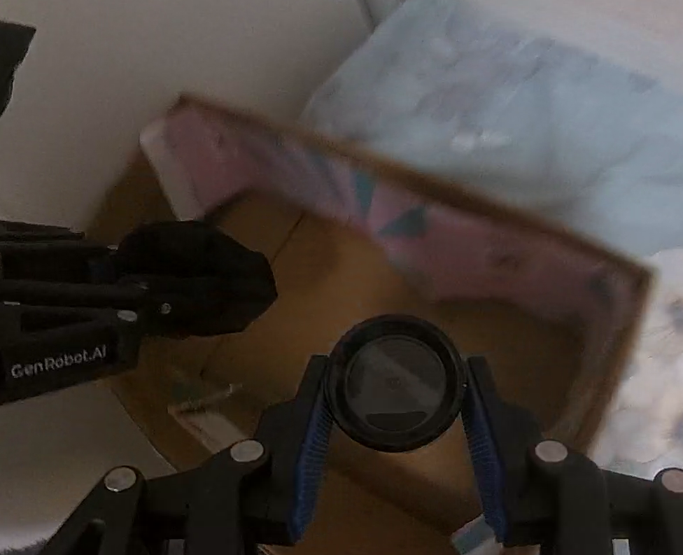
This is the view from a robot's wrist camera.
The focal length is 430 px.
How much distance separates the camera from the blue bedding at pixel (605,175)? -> 23.3 centimetres
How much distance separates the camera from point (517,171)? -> 25.8 centimetres
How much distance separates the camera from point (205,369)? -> 28.7 centimetres
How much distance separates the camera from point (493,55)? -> 29.8 centimetres
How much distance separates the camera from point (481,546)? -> 12.7 centimetres
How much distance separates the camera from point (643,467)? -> 16.9 centimetres
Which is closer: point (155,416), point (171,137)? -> Point (155,416)
